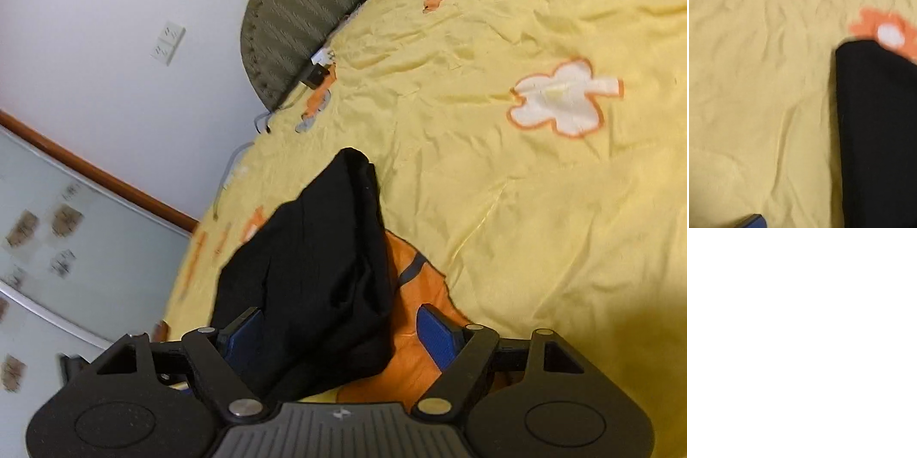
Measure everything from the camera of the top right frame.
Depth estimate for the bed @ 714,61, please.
20.1cm

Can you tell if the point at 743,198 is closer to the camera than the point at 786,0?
Yep

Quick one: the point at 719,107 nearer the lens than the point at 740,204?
Nope

